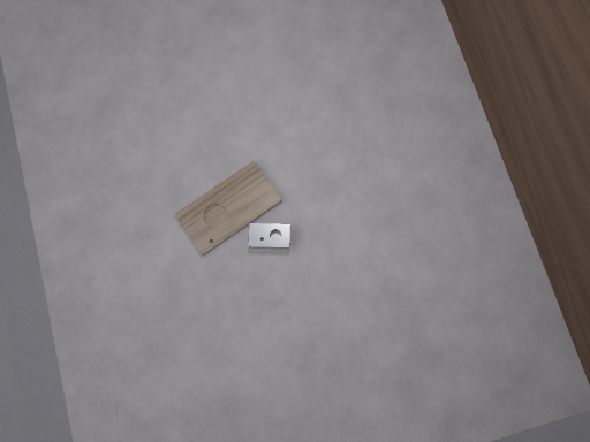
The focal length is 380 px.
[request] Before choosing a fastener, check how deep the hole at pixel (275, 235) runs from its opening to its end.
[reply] 20 millimeters.
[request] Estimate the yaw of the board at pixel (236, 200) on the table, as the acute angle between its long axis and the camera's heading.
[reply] 56 degrees.
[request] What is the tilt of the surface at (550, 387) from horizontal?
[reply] 0 degrees.
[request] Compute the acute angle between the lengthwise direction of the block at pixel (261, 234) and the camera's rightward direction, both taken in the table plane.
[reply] 2 degrees.
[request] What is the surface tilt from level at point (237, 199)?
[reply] 0 degrees.
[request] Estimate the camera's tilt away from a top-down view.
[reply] 9 degrees.
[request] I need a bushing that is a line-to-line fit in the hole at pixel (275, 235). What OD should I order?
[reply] 21 millimeters.
